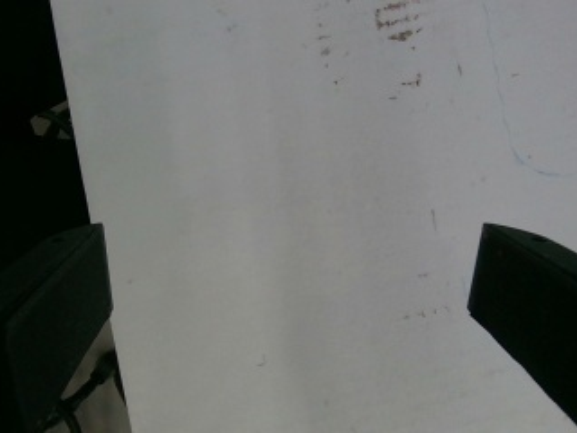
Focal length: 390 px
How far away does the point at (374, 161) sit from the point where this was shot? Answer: It's 11.1 in away.
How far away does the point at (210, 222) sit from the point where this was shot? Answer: It's 10.7 in away.
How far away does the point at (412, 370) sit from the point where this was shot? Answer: It's 11.3 in away.
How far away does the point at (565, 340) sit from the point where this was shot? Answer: It's 3.0 in away.
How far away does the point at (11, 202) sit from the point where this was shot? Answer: It's 14.3 in away.
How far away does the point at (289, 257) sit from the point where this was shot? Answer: It's 10.9 in away.
